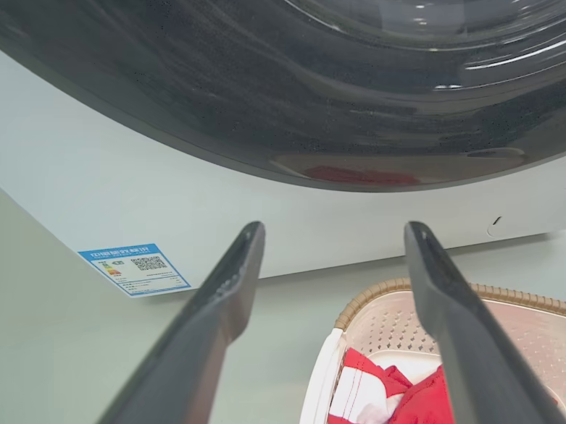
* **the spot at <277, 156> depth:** 8.5 in
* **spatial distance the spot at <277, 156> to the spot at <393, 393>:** 9.8 in
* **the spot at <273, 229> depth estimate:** 13.4 in
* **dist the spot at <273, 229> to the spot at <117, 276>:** 6.8 in
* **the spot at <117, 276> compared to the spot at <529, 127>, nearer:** the spot at <529, 127>
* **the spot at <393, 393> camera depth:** 12.3 in
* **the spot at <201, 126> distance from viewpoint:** 7.8 in
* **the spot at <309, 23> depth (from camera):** 7.2 in
